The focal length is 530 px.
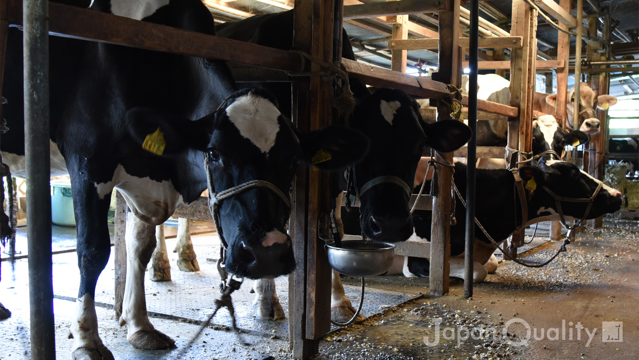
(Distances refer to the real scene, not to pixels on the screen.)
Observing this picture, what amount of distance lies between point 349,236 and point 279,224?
2.56 metres

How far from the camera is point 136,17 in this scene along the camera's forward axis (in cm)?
308

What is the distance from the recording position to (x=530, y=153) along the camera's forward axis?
5.93 m

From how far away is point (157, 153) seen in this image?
2.41 meters

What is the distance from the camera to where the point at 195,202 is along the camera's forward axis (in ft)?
13.1

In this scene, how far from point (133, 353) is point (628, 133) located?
511 inches

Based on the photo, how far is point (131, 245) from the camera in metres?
3.35

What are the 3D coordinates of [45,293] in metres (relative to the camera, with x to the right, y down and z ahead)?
(-0.73, 0.30, 1.41)

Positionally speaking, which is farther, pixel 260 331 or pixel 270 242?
pixel 260 331

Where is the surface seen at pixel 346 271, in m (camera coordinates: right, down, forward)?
(0.13, 0.45, 2.62)

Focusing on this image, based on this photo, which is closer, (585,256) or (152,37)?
(152,37)

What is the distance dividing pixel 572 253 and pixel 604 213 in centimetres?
177

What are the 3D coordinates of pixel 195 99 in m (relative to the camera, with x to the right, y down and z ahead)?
(-0.69, -0.45, 2.96)

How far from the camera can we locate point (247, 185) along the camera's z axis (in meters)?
2.23

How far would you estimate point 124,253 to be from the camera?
3.77 m

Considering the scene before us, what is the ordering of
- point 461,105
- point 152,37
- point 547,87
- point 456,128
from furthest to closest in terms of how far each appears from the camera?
1. point 547,87
2. point 461,105
3. point 456,128
4. point 152,37

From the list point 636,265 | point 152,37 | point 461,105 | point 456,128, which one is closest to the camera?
point 152,37

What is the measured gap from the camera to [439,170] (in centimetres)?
434

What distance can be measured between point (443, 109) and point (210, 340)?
249 cm

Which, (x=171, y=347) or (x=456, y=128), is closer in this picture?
(x=171, y=347)

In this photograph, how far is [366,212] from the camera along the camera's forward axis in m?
3.09

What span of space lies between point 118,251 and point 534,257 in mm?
4847

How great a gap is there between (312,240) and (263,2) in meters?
3.44
